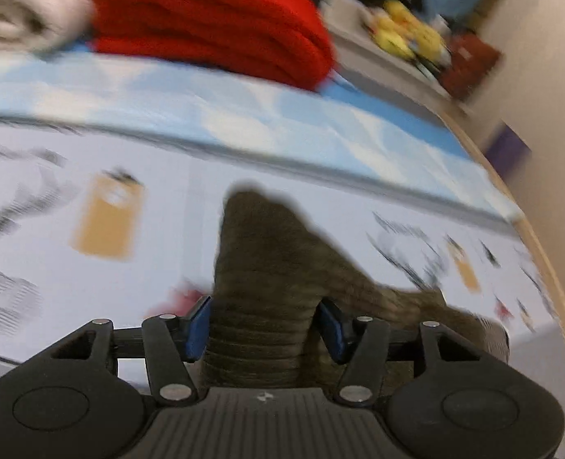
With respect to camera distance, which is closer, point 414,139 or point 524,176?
point 414,139

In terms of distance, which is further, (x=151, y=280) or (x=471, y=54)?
(x=471, y=54)

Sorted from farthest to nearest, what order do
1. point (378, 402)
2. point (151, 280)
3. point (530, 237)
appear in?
point (530, 237) > point (151, 280) > point (378, 402)

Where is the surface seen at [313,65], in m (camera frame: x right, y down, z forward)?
(0.081, -0.407, 0.679)

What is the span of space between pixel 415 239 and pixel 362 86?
2.476 ft

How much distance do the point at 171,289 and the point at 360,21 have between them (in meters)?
1.95

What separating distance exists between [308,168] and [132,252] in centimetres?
33.5

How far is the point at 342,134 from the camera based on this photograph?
648 mm

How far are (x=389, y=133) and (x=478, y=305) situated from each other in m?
0.51

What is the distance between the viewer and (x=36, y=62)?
407 millimetres

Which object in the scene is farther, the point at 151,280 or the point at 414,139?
the point at 414,139

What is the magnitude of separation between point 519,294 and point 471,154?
0.76 meters

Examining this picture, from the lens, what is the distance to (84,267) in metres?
0.26

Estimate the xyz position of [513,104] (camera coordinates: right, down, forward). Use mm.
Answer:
(1229, -648, 1156)

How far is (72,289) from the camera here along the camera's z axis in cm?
23.8

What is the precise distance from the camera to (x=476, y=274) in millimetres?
536

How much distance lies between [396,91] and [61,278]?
1462 millimetres

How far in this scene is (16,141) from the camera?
296 millimetres

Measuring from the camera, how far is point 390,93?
1.17m

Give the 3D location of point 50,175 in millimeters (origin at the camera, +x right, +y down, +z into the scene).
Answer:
(-291, -68, 297)

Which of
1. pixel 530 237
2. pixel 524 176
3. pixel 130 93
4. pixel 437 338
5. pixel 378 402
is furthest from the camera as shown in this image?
pixel 524 176

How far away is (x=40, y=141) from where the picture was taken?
317 mm

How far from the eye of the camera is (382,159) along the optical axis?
650 millimetres
